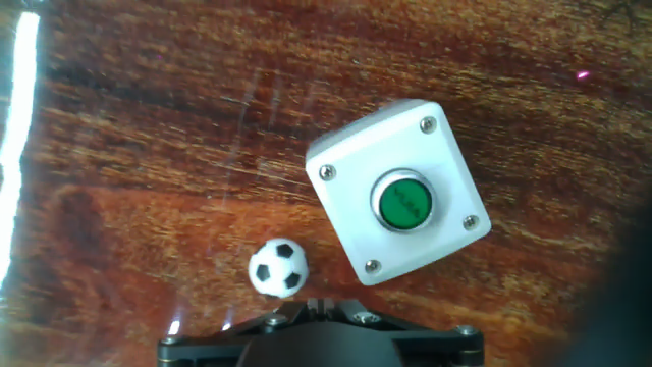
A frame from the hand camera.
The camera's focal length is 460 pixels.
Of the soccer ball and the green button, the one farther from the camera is the soccer ball.
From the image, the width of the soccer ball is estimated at 3.6 cm.
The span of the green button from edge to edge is 2.3 cm.
